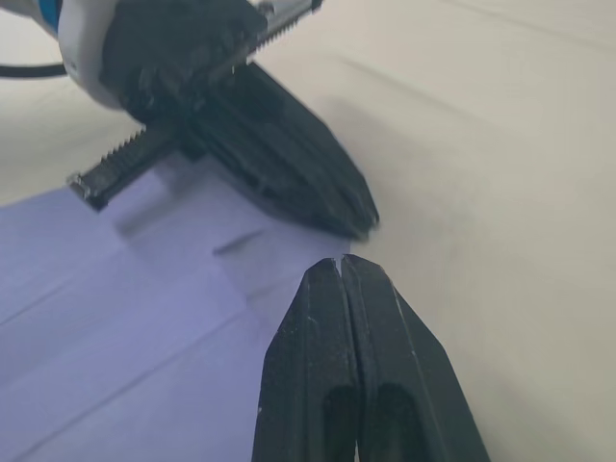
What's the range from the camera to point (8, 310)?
about 118 millimetres
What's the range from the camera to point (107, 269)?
about 124 millimetres
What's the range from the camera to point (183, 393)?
about 100 millimetres
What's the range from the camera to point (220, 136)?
about 122 millimetres
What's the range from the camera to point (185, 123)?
about 129 millimetres
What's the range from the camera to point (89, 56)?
about 113 millimetres
